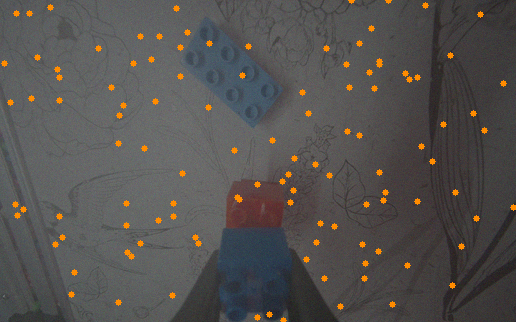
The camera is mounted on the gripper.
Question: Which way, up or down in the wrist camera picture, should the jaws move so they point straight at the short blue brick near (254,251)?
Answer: up

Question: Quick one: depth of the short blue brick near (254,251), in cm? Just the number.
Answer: 8.1

